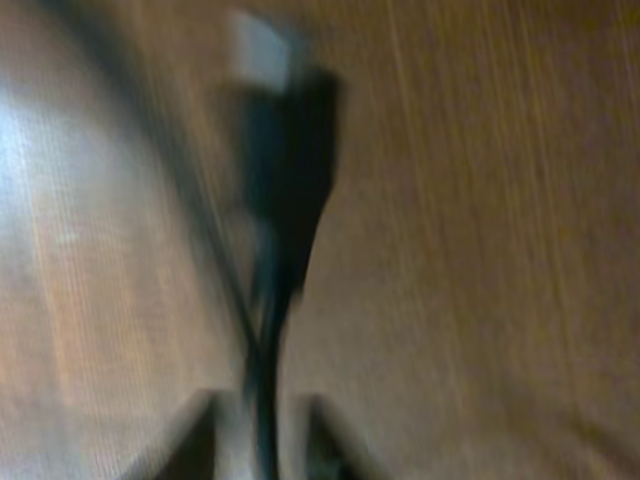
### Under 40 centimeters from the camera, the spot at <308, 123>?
Yes

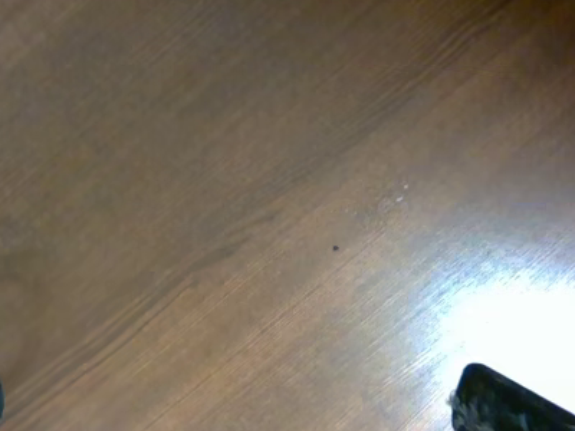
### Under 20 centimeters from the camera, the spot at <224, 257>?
No

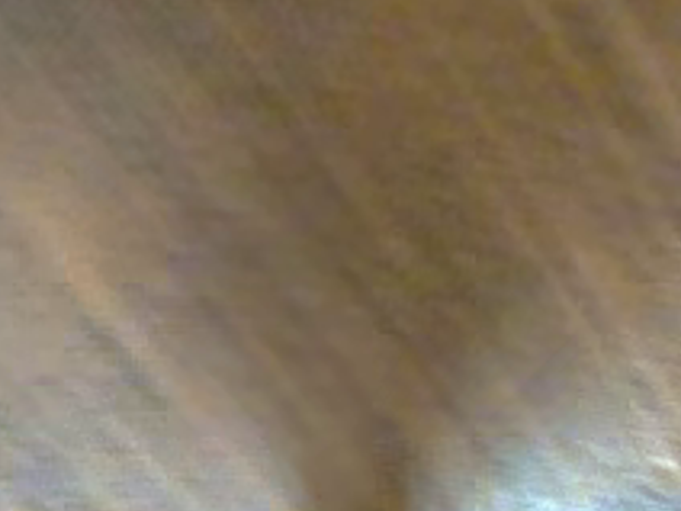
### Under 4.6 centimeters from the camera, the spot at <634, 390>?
No

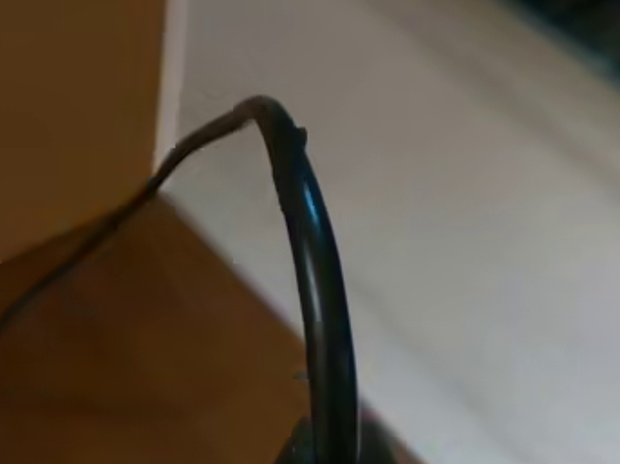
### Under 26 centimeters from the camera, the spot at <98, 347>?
No

